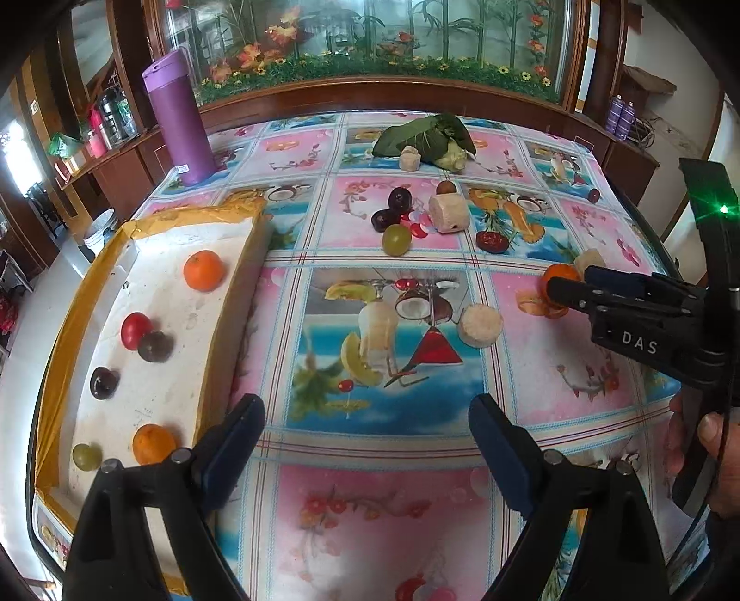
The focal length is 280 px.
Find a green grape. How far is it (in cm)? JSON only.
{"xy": [397, 238], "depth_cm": 21.4}
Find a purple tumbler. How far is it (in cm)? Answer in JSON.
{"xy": [196, 144], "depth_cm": 29.8}
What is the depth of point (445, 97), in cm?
84.7
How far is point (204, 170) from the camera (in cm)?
33.1
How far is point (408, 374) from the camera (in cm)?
17.4
